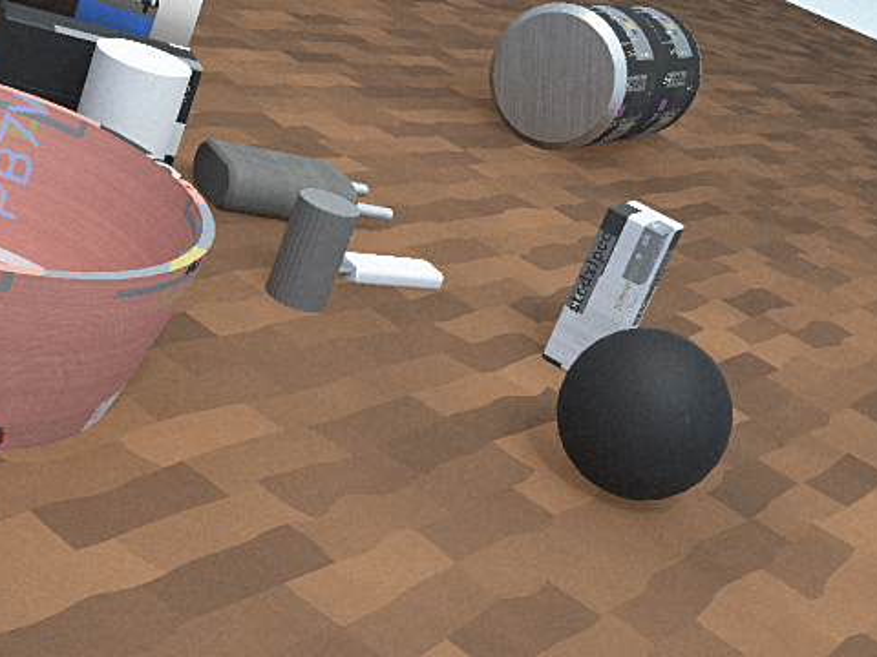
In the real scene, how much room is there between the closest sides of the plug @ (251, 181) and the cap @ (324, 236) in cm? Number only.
4
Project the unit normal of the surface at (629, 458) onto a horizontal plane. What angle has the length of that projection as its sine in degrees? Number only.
78
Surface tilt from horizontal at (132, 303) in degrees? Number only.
80
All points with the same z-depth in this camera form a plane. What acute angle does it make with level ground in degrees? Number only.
70
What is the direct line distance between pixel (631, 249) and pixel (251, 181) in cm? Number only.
12
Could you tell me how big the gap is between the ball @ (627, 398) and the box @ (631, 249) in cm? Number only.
4
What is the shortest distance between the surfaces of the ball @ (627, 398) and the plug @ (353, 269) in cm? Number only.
8
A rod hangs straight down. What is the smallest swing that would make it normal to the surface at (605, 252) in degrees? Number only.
90
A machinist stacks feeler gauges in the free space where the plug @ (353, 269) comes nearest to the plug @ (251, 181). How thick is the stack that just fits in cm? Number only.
2
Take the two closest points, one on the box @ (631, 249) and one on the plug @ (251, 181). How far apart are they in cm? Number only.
7
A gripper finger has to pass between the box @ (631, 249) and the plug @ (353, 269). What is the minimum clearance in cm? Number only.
4
